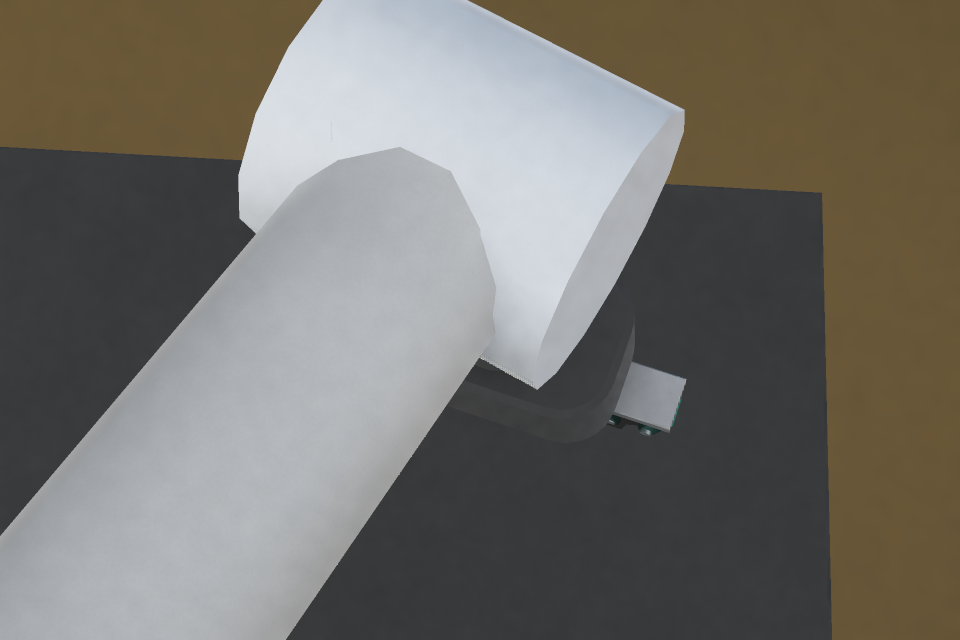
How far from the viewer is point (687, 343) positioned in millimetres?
759

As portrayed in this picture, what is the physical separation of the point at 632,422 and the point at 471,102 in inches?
10.38

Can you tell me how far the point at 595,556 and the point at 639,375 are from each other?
5.69 inches

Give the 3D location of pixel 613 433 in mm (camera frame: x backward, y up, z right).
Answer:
(-742, -53, 63)

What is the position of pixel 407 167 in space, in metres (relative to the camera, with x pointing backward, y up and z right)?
(-0.393, 0.038, -0.018)

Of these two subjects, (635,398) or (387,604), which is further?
(387,604)

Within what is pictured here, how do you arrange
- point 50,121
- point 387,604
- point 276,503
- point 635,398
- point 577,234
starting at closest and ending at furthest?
point 276,503
point 577,234
point 635,398
point 387,604
point 50,121

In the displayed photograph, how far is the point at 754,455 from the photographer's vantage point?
73.8cm

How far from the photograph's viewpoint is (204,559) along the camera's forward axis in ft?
1.085

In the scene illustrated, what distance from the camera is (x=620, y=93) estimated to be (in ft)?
1.335

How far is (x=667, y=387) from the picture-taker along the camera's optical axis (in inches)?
23.68

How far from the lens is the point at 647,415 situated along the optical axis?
1.966 feet

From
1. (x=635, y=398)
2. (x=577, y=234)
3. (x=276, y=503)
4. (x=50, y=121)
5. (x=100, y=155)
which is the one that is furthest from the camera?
(x=50, y=121)

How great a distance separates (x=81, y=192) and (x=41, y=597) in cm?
49.7

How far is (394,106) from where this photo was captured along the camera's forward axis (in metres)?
0.397

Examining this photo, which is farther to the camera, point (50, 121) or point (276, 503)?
point (50, 121)

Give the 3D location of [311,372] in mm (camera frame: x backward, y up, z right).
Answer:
(-357, -12, -38)

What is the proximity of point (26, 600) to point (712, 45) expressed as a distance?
143.4cm

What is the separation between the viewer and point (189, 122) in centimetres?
163.2

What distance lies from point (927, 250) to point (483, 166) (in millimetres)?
1268

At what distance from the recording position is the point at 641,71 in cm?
165.6

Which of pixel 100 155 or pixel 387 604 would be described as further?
pixel 100 155

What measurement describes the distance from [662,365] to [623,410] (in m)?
0.158
